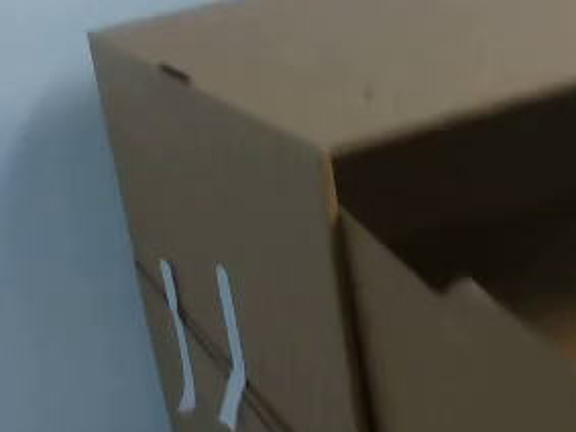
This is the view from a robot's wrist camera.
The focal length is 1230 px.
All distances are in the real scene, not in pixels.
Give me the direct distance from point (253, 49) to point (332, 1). 0.092m.
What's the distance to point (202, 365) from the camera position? 0.576m.
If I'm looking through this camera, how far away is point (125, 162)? 0.628m.
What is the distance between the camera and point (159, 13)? 0.644m.
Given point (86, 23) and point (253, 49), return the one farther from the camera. Point (86, 23).
